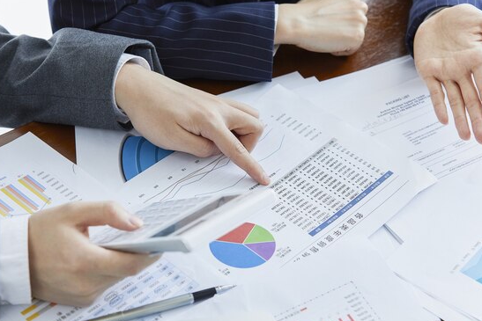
Input: Tell me which of the white calculator located at (184,222) and the paper document located at (301,181) is more distant from the lens.
Output: The paper document.
Input: Could you estimate how far the spot at pixel (386,167) is from the camera?
Output: 36.7 inches.
Input: What's the range from the camera to the spot at pixel (127,160)?
Output: 36.6 inches.
Input: Camera-to-spot at pixel (317,242) range?
Output: 33.8 inches.
Input: How far into the scene is the spot at pixel (432,242), counting from the camera?
Output: 34.3 inches.
Input: what is distance between the white calculator located at (184,222) and the spot at pixel (317,242)
Output: 7.4 inches.
